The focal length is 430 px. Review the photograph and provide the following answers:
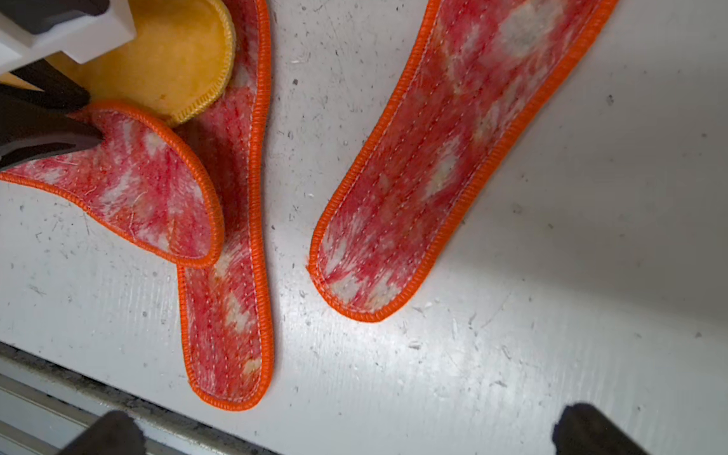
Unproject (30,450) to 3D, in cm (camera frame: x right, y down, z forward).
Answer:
(-21.8, 13.4, 27.6)

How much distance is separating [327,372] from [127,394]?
0.135 metres

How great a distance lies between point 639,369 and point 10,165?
0.298 m

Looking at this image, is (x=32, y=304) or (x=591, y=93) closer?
(x=591, y=93)

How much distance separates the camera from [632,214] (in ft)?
0.601

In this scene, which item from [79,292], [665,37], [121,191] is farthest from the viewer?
[79,292]

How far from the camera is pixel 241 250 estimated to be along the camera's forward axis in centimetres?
22.3

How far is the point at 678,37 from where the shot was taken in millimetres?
173

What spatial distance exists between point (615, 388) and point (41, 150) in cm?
28.7

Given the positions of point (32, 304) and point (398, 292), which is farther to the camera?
point (32, 304)

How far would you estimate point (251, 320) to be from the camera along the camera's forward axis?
8.85 inches

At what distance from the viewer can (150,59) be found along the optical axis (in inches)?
8.45

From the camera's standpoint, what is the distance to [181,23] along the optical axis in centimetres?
20.8

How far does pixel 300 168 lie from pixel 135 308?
0.427ft

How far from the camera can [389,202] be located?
200 mm

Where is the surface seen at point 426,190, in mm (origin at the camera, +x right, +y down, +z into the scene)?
(28, -17, 194)

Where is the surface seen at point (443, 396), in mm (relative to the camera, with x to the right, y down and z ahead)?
(37, 73, 209)

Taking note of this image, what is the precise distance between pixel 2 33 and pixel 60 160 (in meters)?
0.111

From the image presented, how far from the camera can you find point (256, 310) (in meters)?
0.224

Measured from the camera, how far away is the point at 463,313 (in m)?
0.203

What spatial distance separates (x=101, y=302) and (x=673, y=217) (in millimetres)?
298

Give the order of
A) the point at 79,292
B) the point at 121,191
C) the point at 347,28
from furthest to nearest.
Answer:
the point at 79,292 > the point at 121,191 > the point at 347,28

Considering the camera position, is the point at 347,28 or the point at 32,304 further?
the point at 32,304
